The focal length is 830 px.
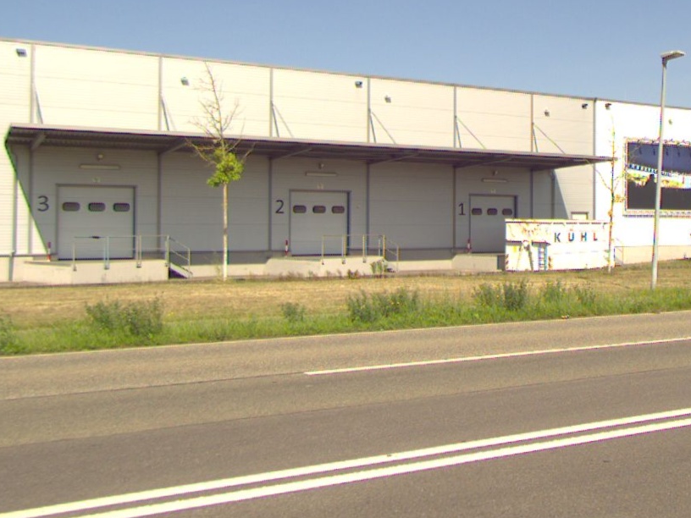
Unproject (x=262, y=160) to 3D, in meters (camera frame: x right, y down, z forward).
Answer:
(-3.74, -4.40, 39.12)

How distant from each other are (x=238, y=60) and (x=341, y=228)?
9.06 metres

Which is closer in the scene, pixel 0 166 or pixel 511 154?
pixel 0 166

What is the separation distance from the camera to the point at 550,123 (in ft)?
150

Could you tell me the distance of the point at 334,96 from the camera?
40.3 metres

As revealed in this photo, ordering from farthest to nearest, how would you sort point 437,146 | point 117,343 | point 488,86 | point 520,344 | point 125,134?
point 488,86 → point 437,146 → point 125,134 → point 117,343 → point 520,344

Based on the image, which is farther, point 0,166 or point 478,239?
point 478,239

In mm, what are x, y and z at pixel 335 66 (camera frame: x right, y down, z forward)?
(-414, -8979, 40329)

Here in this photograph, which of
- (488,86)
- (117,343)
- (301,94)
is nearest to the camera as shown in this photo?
(117,343)

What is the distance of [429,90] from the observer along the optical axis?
139 feet

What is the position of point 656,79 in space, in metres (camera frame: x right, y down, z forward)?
(7.28, -4.02, 18.61)

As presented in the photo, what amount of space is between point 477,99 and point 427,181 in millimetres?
5242

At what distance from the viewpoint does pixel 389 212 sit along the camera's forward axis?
41.9 meters

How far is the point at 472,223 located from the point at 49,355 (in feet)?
118

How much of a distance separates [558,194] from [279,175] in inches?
653

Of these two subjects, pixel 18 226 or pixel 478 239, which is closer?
pixel 18 226

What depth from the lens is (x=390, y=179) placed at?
41.8 m

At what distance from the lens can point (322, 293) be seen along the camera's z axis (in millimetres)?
16601

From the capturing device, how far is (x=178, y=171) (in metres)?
37.5

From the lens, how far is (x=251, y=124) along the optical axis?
38.8m

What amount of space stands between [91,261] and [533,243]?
1908 centimetres

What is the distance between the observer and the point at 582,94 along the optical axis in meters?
46.6

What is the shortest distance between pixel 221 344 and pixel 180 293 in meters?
6.08
